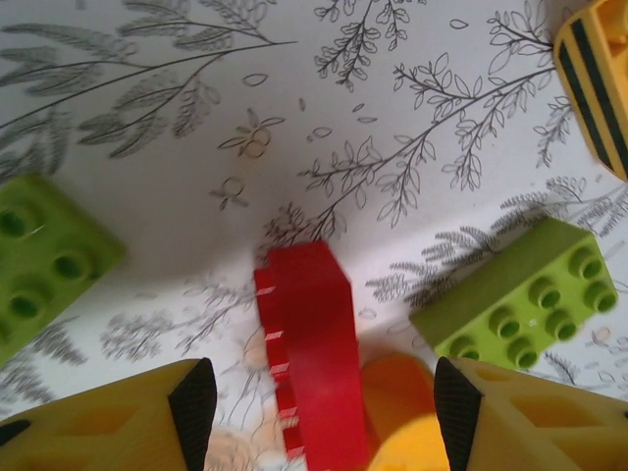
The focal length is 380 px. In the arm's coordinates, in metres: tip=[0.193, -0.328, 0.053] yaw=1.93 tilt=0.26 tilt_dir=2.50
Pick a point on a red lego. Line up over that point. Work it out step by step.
Red lego: pixel (304, 288)
Spot straight below the gripper: (318, 359)
Gap right in the picture ≈ -0.003 m
Gap up in the picture ≈ 0.020 m
Picture right, in the arm's axes = (cos(yaw), sin(yaw)) = (cos(1.93), sin(1.93)) = (-0.352, 0.936)
Picture up, in the arm's axes = (-sin(yaw), cos(yaw)) = (-0.936, -0.352)
Move = gap right × picture right + gap up × picture up = -0.003 × (-0.352, 0.936) + 0.020 × (-0.936, -0.352) = (-0.018, -0.010) m
Target = tip + move = (0.193, -0.328) + (-0.018, -0.010) = (0.175, -0.338) m
Distance to move = √((-0.018)² + (-0.010)²) = 0.021 m
Lined up before the move (within 0.02 m)? 0.021 ≥ 0.02, so no
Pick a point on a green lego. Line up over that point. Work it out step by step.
Green lego: pixel (528, 299)
Spot straight below the gripper: (318, 359)
Gap right in the picture ≈ 0.073 m
Gap up in the picture ≈ 0.003 m
Picture right, in the arm's axes = (cos(yaw), sin(yaw)) = (cos(1.93), sin(1.93)) = (-0.352, 0.936)
Picture up, in the arm's axes = (-sin(yaw), cos(yaw)) = (-0.936, -0.352)
Move = gap right × picture right + gap up × picture up = 0.073 × (-0.352, 0.936) + 0.003 × (-0.936, -0.352) = (-0.029, 0.067) m
Target = tip + move = (0.193, -0.328) + (-0.029, 0.067) = (0.164, -0.261) m
Distance to move = √((-0.029)² + 0.067²) = 0.073 m
Lined up before the move (within 0.02 m)? 0.073 ≥ 0.02, so no
